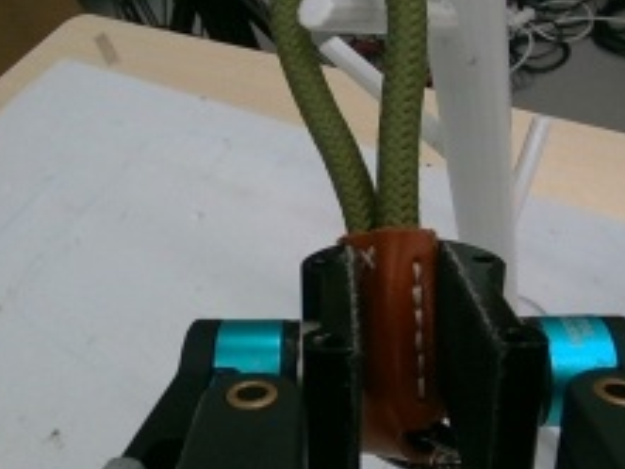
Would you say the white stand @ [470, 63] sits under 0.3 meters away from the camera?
yes
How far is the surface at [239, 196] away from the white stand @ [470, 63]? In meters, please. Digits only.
0.267
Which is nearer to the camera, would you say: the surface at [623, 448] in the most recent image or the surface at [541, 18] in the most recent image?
surface at [623, 448] in the most recent image
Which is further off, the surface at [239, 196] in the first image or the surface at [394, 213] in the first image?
surface at [239, 196] in the first image
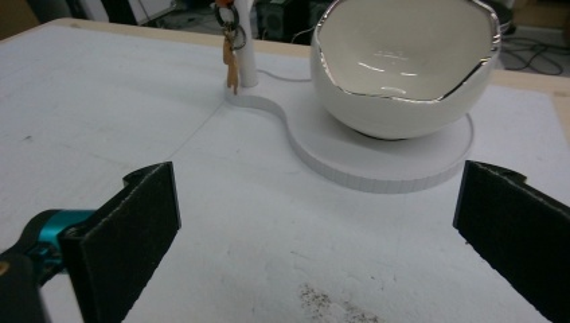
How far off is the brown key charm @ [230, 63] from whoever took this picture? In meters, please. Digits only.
0.296
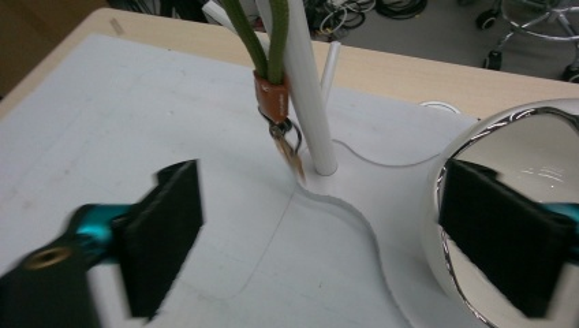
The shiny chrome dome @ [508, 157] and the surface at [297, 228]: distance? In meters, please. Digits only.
0.162
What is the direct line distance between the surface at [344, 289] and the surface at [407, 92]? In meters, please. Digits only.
0.213
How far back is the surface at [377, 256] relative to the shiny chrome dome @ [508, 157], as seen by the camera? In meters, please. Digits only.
0.055
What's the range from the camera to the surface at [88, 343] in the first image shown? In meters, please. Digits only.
0.363
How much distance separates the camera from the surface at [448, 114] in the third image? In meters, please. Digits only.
0.277
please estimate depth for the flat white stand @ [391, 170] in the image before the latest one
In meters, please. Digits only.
0.227
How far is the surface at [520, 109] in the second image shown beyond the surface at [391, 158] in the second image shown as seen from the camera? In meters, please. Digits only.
0.053
